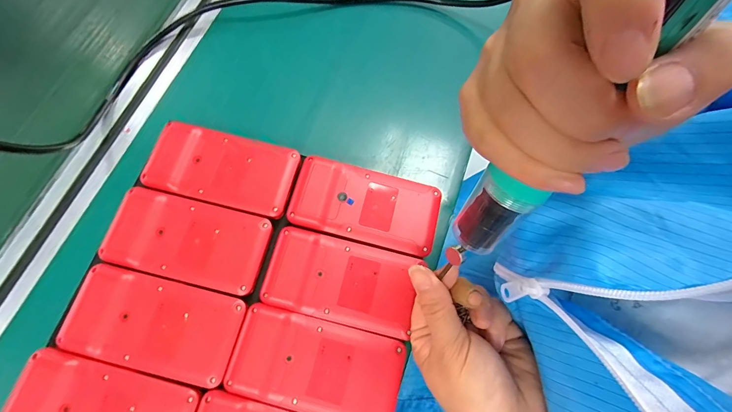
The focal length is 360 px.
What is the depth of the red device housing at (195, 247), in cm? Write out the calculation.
Endpoints: (111, 222), (262, 261)
Actual size ≈ 12.1 cm
Size in the image = √((262 - 111)² + (261 - 222)²) = 156 px
Distance from the camera = focal length · actual size / size in the image = 360 · 12.1 / 156 = 27.9 cm
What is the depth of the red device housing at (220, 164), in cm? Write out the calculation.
Endpoints: (151, 151), (291, 185)
Actual size ≈ 12.0 cm
Size in the image = √((291 - 151)² + (185 - 151)²) = 144 px
Distance from the camera = focal length · actual size / size in the image = 360 · 12.0 / 144 = 30.0 cm
